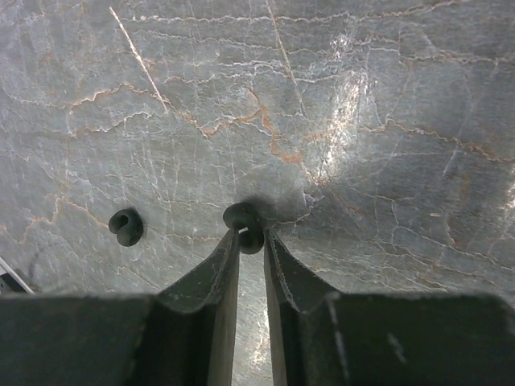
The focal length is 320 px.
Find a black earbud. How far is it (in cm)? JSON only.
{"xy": [125, 223], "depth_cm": 22.1}
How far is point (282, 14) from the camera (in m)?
0.12
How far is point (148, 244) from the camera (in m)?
0.22
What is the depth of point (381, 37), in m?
0.11
